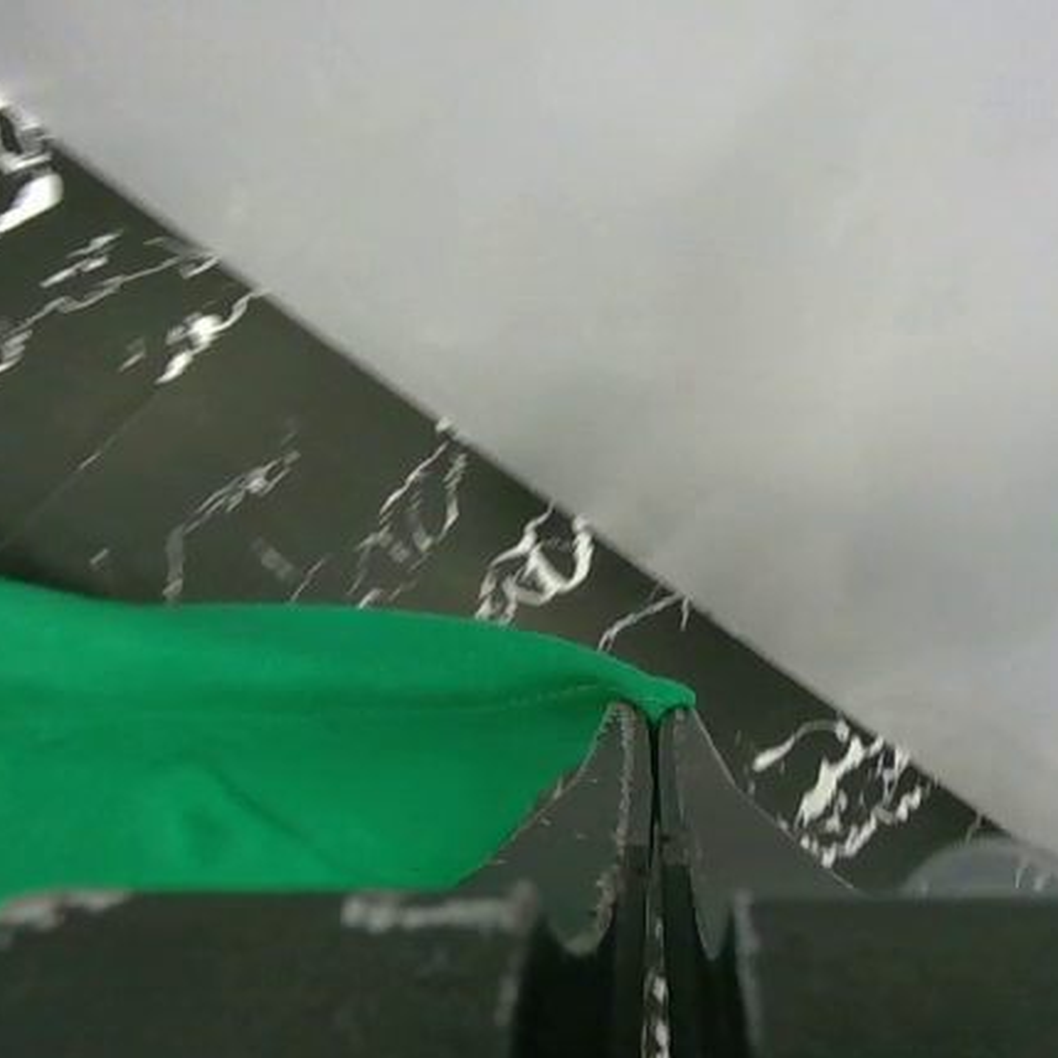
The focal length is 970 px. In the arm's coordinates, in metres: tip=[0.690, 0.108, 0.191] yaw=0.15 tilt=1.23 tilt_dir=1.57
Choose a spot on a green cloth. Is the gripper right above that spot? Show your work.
Green cloth: at (67, 741)
Spot straight below the gripper: (445, 831)
Error right in the image ≈ -0.102 m
Error up in the image ≈ 0.016 m
Image right, in the arm's axes = (cos(yaw), sin(yaw)) = (cos(0.15), sin(0.15)) = (0.989, 0.149)
Image up, in the arm's axes = (-sin(yaw), cos(yaw)) = (-0.149, 0.989)
Move = error right · image right + error up · image up = -0.102 · (0.989, 0.149) + 0.016 · (-0.149, 0.989) = (-0.103, 0.001) m
Goal = tip + move = (0.690, 0.108) + (-0.103, 0.001) = (0.587, 0.109) m
Length of the move = √((-0.103)² + 0.001²) = 0.103 m
Lined up (within 0.02 m)? 0.103 ≥ 0.02, so no
